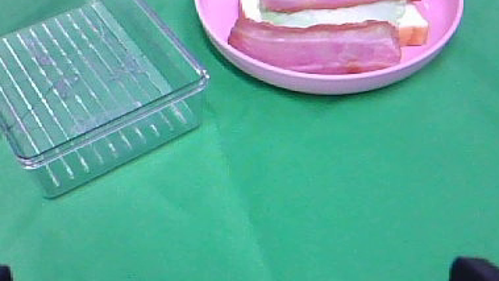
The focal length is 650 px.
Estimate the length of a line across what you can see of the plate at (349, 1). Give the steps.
Real size ≈ 20.7 cm
Endpoints: (195, 1), (462, 1)
Size in the image = 462 - 195 = 267 px
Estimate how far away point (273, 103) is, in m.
0.478
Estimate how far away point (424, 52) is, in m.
0.469
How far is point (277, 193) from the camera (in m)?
0.428
